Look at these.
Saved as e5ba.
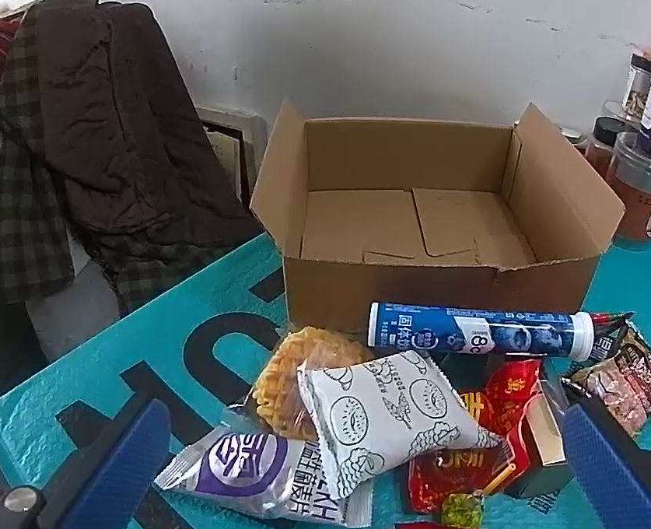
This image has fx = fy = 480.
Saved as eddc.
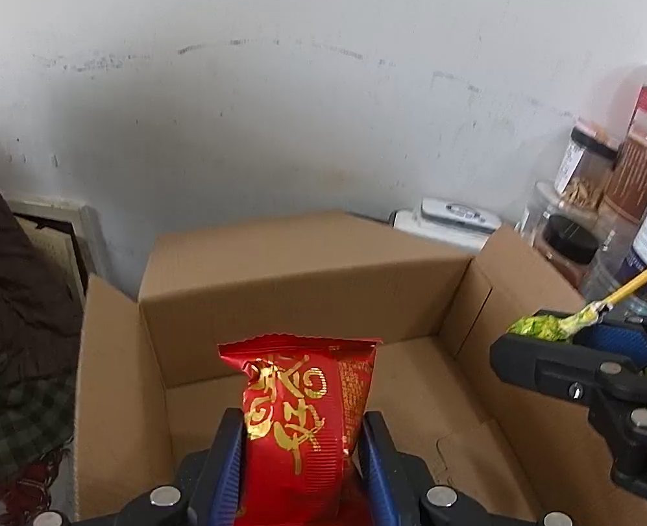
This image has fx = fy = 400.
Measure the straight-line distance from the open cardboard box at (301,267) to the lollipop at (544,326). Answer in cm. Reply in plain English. The estimated distance from the lollipop at (544,326) to the open cardboard box at (301,267) is 14.9 centimetres.
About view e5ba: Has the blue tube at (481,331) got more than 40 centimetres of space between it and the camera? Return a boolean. false
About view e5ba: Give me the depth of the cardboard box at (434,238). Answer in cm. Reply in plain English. The cardboard box at (434,238) appears at a camera distance of 46.2 centimetres.
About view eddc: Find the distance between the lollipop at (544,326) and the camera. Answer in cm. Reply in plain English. From where the picture was taken, the lollipop at (544,326) is about 12.9 centimetres away.
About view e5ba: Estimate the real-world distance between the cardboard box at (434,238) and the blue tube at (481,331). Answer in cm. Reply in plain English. The distance from the cardboard box at (434,238) to the blue tube at (481,331) is 19.5 centimetres.
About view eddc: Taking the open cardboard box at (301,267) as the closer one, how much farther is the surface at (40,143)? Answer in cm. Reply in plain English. Taking the open cardboard box at (301,267) as the reference, the surface at (40,143) is farther away by 31.9 centimetres.
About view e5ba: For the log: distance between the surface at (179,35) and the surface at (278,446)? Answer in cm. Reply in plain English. Between the surface at (179,35) and the surface at (278,446), the distance is 103.7 centimetres.
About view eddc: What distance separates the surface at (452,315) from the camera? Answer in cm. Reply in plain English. The surface at (452,315) is at a depth of 30.9 centimetres.
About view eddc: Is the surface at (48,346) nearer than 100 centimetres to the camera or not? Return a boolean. true
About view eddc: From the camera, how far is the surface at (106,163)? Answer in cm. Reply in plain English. The estimated depth of the surface at (106,163) from the camera is 56.0 centimetres.
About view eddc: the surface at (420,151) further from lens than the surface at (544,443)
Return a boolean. true
